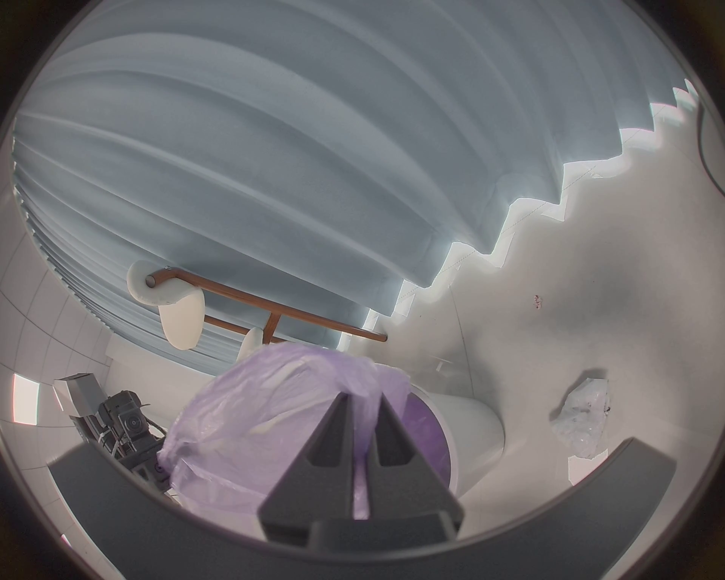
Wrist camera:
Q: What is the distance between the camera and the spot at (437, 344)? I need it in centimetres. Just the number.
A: 50
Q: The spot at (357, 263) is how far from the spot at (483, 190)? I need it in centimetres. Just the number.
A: 39
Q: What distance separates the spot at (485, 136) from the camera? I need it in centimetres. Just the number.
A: 28
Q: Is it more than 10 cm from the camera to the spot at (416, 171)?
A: yes
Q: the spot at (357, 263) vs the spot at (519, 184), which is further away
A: spot at (357, 263)
